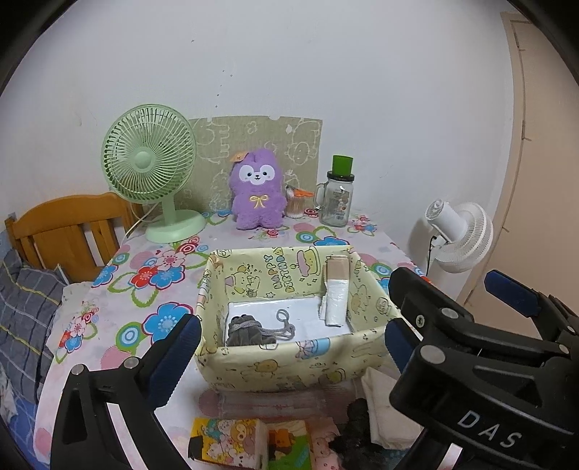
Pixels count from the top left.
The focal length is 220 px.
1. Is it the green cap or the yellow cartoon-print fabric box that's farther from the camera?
green cap
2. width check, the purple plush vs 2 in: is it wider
yes
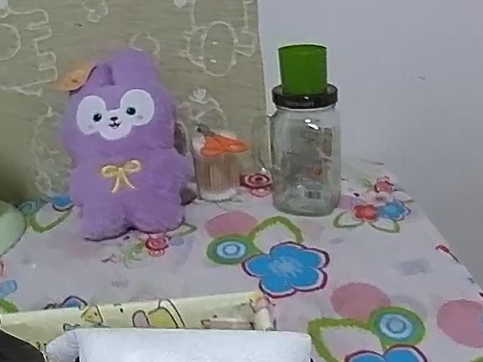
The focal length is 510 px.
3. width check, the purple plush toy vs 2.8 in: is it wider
yes
